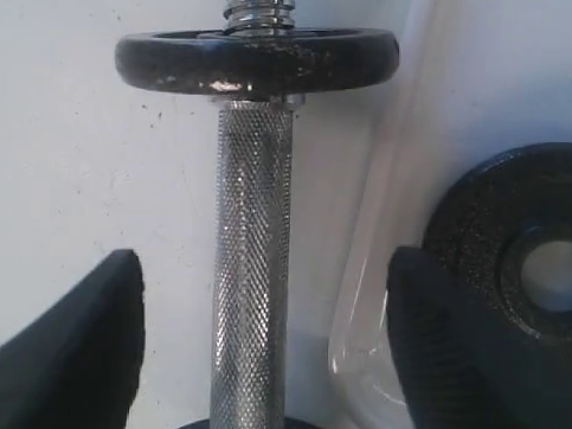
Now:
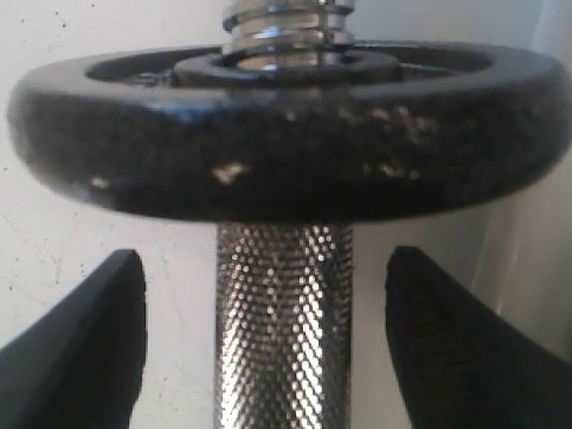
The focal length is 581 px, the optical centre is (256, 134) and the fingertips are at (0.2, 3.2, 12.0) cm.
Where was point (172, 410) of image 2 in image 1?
[188, 267]
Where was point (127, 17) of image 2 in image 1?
[164, 12]
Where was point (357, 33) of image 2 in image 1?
[298, 21]
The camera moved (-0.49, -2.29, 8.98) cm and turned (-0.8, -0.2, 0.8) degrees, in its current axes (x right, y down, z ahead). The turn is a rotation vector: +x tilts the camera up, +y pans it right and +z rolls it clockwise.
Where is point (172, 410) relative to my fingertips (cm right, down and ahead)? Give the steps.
In image 1: (188, 267)
Lens distortion: small
Without the rotation = (188, 267) rotated by (0.8, 0.2, -0.8) degrees = (192, 259)
Parallax in y = 259 - 410 = -151 px
Pixels from centre = 259 - 134 = 125 px
Depth = (focal length * move down - pixels from centre * move ahead) / parallax = (581 * (-2.29) - 125 * 8.98) / (-151) = (-1330.49 - 1122.5) / (-151) = -2452.99 / (-151) = 16.2 cm
Right of the camera = (x - centre x) * depth / focal length = (172 - 256) * 16.2 / 581 = -2.3 cm
Down from the camera = (y - centre y) * depth / focal length = (410 - 134) * 16.2 / 581 = 7.7 cm
From the fingertips = (right, down, depth) - fingertips = (-2.3, 7.7, 16.2) - (0.2, 3.2, 12.0) = (-2.5, 4.5, 4.2) cm
If I closed now, would that point be between the fingertips? no
